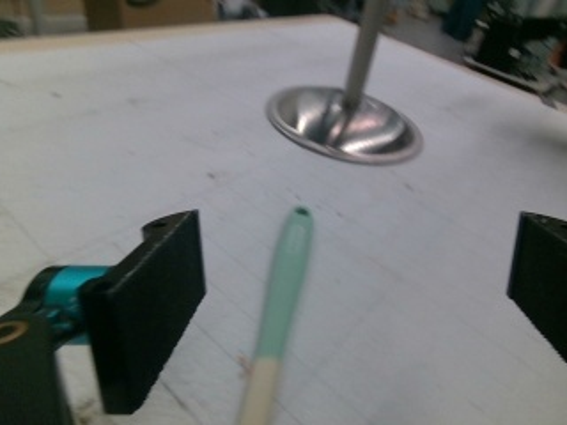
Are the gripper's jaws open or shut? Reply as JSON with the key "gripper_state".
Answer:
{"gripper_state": "open"}
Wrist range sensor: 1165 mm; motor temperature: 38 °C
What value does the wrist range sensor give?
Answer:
1165 mm
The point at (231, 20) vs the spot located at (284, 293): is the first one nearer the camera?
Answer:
no
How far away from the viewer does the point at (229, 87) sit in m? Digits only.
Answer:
0.379
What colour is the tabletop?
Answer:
The tabletop is white.
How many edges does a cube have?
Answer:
A cube has twelve edges.
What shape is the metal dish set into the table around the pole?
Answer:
The metal dish is round.
